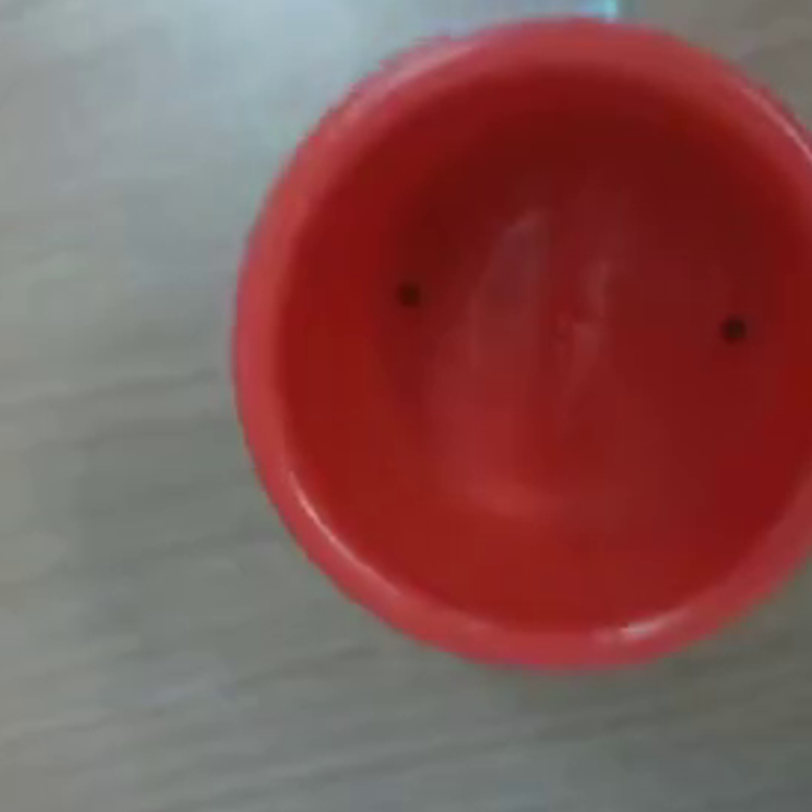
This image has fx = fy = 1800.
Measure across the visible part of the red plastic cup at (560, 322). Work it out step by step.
Actual size ≈ 9.5 cm
Opposite edges: (560, 22), (560, 665)
Apparent size = 665 − 22 = 643 px
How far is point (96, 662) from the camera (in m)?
0.37
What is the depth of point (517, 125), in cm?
32.7
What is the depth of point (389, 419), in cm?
33.0
